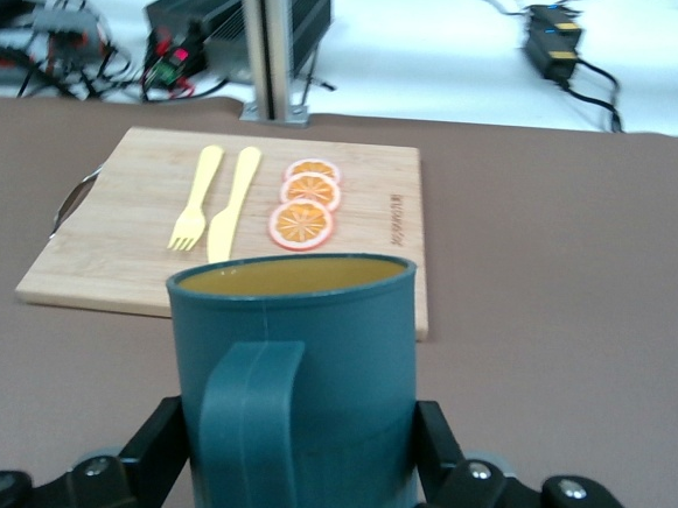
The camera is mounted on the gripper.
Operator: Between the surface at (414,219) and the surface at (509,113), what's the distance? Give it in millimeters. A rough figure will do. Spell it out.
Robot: two hundred ninety-one millimetres
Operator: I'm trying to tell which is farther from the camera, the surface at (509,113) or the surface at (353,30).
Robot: the surface at (353,30)
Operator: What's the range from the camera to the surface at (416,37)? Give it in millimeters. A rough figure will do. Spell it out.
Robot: seven hundred seventy millimetres
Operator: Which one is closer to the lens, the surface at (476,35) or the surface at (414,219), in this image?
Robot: the surface at (414,219)
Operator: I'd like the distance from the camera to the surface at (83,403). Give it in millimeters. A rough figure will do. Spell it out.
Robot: three hundred ten millimetres
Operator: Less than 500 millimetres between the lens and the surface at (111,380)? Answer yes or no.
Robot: yes
